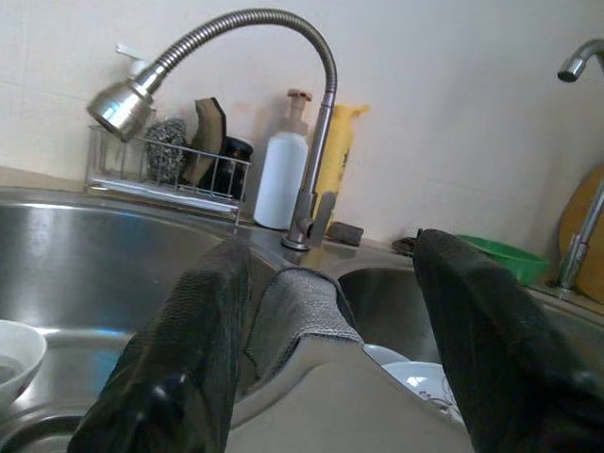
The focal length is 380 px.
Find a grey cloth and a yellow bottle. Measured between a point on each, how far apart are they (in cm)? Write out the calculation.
Grey cloth: pixel (303, 302), depth ≈ 32.8 cm
Yellow bottle: pixel (341, 134), depth ≈ 55.1 cm
Gap in the image plane ≈ 20.3 cm
Depth gap = 55.1 - 32.8 = 22.3 cm
Straight-line distance = sqrt(gap in the image plane^2 + depth gap^2) = sqrt(20.3^2 + 22.3^2) = 30.2 cm
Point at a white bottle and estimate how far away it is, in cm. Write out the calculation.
Pixel: (288, 146)
Edges: (270, 228), (300, 90)
Span in the image = sqrt((300 - 270)^2 + (228 - 90)^2) = 141 px
True span ≈ 19.4 cm
Distance = focal length * true span / span in the image = 380 * 19.4 / 141 = 52.3 cm
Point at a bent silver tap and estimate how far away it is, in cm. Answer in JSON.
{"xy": [120, 108], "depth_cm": 29.5}
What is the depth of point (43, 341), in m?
0.394
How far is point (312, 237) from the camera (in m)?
0.464
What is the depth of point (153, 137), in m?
0.486
